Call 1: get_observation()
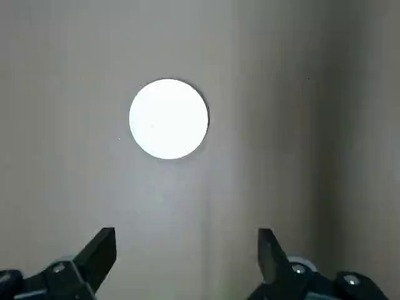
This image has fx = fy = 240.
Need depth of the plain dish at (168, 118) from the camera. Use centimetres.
Approx. 58.1 cm.
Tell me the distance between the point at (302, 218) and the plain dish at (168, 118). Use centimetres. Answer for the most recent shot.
Approx. 41.4 cm.
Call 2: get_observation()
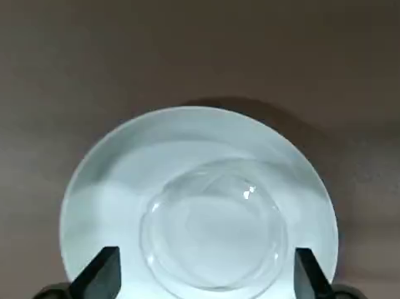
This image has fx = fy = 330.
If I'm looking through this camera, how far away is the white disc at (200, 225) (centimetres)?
Approx. 23.0 cm.
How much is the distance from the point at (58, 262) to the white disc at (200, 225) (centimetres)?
Approx. 11.6 cm.
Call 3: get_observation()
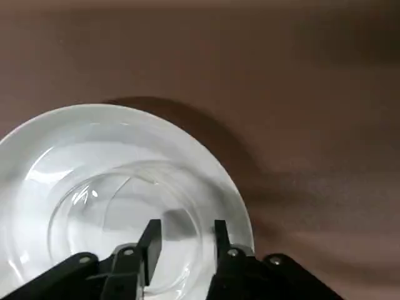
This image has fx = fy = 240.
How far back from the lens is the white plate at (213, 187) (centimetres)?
Approx. 15.4 cm.
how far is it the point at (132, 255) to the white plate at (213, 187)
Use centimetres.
Approx. 6.5 cm.
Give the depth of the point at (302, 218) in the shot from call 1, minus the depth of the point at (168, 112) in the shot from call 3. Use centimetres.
44.9 cm.
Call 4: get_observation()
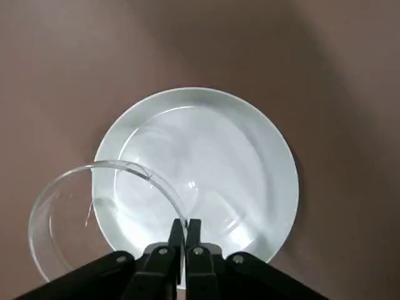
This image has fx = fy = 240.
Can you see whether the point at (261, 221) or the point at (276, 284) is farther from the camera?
The point at (261, 221).
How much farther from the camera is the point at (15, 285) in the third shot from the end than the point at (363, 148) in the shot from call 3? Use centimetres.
11.4 cm.
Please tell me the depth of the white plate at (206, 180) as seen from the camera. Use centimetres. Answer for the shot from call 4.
Approx. 23.0 cm.
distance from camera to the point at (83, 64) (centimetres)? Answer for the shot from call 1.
Approx. 57.3 cm.
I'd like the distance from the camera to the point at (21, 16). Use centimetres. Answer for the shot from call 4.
Approx. 22.6 cm.
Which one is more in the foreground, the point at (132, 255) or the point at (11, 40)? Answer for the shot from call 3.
The point at (132, 255).
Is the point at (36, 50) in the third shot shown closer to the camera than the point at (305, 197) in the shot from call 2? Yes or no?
Yes.
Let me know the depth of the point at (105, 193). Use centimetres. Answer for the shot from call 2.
Approx. 23.4 cm.
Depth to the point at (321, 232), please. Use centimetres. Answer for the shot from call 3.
Approx. 15.9 cm.
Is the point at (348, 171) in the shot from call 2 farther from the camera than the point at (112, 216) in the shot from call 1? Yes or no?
No.
